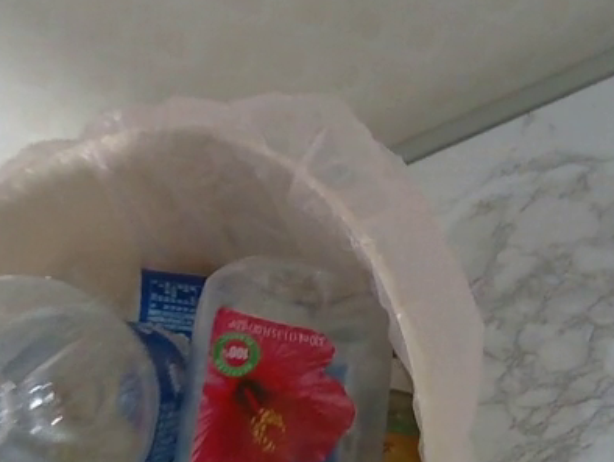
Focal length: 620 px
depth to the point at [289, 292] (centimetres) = 17.7
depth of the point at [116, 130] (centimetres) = 23.5
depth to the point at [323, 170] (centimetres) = 18.1
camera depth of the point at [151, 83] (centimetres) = 46.3
